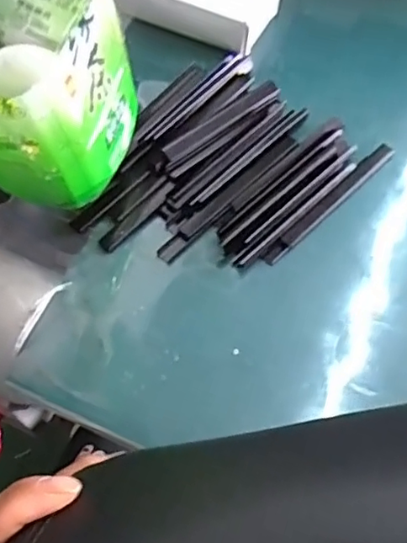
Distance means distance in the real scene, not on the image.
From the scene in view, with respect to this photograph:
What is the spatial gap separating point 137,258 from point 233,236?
64mm

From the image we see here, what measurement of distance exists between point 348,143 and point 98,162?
0.608 ft

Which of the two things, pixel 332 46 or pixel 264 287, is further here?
pixel 332 46

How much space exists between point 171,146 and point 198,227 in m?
0.064

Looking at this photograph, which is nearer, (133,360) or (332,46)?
(133,360)

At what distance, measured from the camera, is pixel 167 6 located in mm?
467

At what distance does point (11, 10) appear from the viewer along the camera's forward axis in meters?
0.304

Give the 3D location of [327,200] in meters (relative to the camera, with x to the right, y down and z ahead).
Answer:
(0.083, -0.047, 0.393)

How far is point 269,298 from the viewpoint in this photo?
36.4cm

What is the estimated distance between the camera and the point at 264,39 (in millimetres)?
482

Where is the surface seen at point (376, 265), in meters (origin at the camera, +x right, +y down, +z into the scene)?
(0.114, -0.003, 0.385)

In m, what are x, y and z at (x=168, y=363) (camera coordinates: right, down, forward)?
(-0.021, 0.055, 0.336)

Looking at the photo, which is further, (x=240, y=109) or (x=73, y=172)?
(x=240, y=109)

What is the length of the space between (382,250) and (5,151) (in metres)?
0.247

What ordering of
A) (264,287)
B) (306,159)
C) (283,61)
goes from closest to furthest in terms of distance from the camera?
(264,287) < (306,159) < (283,61)

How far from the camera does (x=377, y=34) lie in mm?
506

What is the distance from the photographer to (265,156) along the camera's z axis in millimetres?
412

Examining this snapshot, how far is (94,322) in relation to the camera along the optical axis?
35.5cm

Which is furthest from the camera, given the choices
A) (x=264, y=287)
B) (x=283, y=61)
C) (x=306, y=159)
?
(x=283, y=61)

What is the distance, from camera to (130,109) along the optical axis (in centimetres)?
35.6

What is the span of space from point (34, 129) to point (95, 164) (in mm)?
49

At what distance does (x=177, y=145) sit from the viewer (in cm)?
40.8

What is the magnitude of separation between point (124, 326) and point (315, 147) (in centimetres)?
18.5
